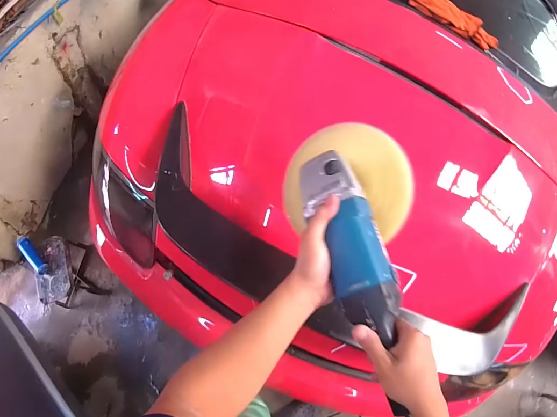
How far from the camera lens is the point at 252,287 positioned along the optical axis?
1.989 feet

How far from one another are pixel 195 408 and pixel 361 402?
2.209ft

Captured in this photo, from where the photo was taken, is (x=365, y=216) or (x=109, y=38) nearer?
(x=365, y=216)

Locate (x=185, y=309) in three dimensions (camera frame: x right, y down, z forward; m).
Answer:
(-0.227, 0.242, 0.756)

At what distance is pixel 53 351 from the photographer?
4.201 ft

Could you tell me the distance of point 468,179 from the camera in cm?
57.4

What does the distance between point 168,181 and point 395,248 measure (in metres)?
0.584

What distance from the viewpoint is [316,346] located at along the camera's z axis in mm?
774

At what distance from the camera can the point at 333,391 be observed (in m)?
0.802

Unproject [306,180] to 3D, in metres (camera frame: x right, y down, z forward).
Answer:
(0.041, -0.042, 0.491)

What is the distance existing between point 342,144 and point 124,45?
1.534 metres

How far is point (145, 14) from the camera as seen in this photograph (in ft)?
4.869

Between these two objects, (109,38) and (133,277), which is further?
(109,38)

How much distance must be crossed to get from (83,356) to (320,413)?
1159 millimetres

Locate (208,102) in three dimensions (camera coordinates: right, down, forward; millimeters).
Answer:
(-275, -432, 1275)

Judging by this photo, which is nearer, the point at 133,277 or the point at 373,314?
the point at 373,314

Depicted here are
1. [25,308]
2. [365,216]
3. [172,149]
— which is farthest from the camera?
[25,308]

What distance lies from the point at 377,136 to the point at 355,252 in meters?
0.211

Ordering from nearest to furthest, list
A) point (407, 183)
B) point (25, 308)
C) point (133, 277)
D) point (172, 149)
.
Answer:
point (407, 183)
point (172, 149)
point (133, 277)
point (25, 308)

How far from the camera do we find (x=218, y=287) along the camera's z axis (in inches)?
28.53

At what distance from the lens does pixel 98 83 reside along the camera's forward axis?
1482 mm

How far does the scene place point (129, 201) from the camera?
0.793 meters

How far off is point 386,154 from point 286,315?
29.2cm
